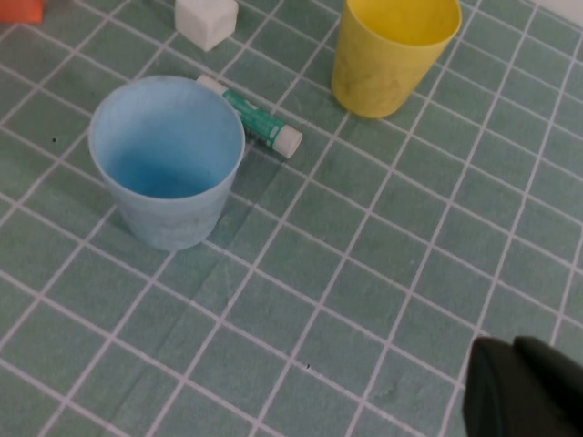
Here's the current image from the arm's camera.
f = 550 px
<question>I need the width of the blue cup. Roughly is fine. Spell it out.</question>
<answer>Three inches</answer>
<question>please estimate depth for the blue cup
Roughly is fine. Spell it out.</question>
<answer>Fourteen inches</answer>
